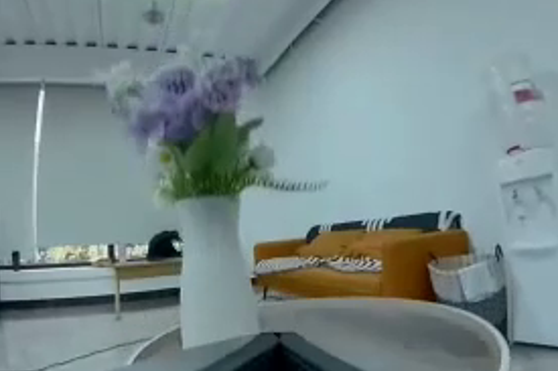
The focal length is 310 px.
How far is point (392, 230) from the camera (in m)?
1.99
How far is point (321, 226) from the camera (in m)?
2.84
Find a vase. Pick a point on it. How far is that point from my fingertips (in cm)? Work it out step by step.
Where the fingertips would meet: pixel (297, 321), depth ≈ 11.0 cm
Vase: pixel (218, 270), depth ≈ 30.3 cm
Forward = object depth - fingertip depth = 30.3 - 11.0 = 19.3 cm
Right of the fingertips ≈ -6.7 cm
Down from the fingertips ≈ 3.9 cm
Distance = √(forward² + right² + down²) = √(19.3² + (-6.7)² + 3.9²) = 20.8 cm
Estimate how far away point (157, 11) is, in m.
2.23
